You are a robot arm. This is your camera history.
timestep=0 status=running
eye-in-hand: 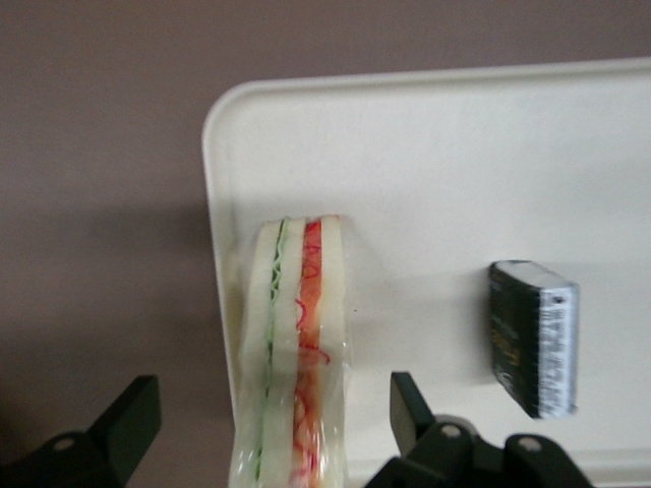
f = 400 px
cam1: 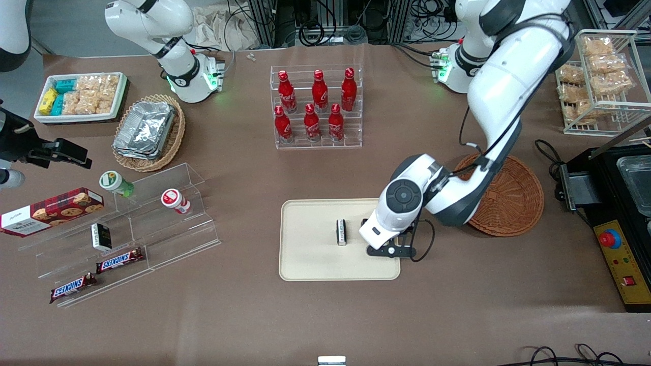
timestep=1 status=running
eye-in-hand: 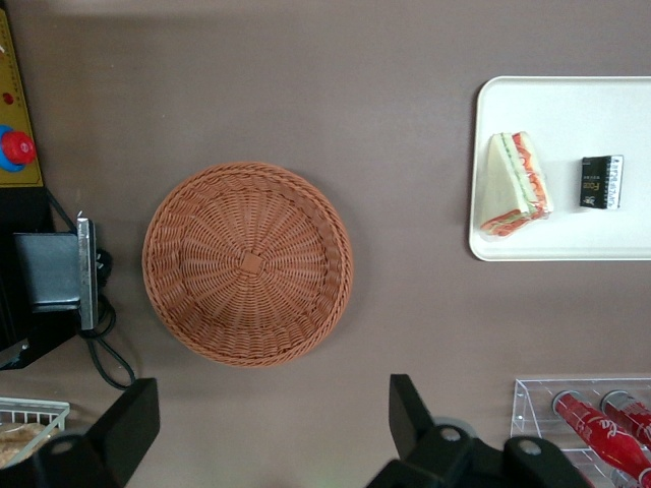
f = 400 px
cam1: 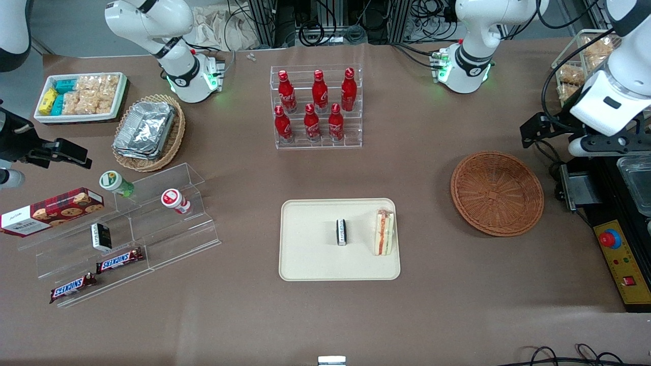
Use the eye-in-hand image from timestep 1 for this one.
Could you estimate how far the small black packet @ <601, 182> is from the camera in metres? About 0.544 m.
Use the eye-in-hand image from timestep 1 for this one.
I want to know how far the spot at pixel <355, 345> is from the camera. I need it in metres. About 0.633 m.
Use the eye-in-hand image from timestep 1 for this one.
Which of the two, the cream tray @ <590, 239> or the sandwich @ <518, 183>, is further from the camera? The cream tray.
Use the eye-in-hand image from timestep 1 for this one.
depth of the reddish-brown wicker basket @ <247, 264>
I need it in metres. About 0.591 m.
